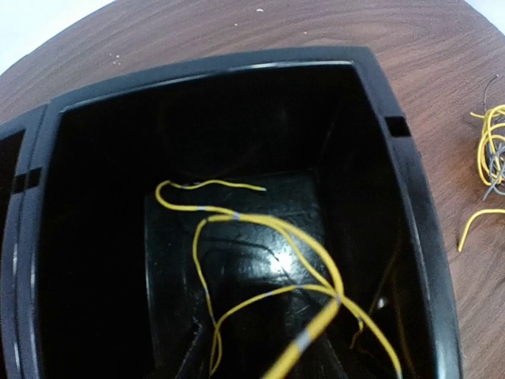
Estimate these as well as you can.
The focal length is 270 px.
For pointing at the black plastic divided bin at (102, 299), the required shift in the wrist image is up.
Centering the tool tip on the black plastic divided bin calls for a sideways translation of 61 mm left.
